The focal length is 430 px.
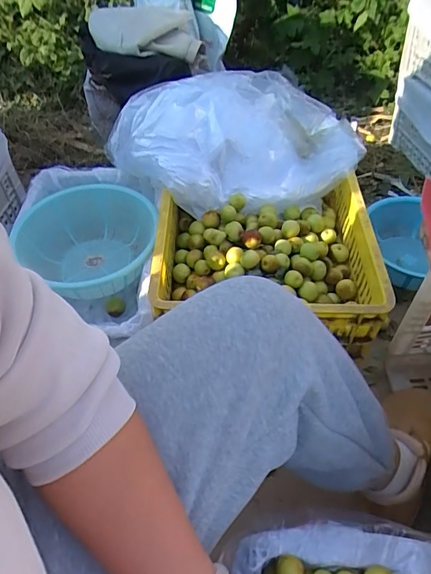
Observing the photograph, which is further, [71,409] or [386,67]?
[386,67]

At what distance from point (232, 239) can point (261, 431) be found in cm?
44.6

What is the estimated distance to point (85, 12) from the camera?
1.431 meters

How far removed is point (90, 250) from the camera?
3.039 feet

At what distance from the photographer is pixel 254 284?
0.434 metres

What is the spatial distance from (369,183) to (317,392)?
1.005 metres

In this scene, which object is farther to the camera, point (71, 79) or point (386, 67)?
point (386, 67)

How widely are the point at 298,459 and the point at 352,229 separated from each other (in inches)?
18.28

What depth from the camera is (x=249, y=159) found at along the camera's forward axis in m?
0.872

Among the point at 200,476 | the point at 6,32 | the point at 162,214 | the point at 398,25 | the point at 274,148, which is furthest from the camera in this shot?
the point at 398,25

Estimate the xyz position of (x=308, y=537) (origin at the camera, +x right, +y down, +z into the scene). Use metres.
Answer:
(0.103, 0.277, 0.478)

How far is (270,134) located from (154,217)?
29.0cm

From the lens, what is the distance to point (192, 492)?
14.88 inches

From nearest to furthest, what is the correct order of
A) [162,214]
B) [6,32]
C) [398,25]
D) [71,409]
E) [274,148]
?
[71,409], [162,214], [274,148], [6,32], [398,25]

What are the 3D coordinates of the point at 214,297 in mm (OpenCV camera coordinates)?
(-1, 10, 425)

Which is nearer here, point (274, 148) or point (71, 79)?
point (274, 148)

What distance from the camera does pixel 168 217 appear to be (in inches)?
31.37

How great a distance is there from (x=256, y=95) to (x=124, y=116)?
0.878ft

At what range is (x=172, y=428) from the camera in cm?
37.6

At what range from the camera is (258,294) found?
0.420m

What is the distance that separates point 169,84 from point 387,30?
4.873ft

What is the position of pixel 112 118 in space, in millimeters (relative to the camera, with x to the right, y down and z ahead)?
(-304, -495, 1274)

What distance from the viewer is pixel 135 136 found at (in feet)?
2.636
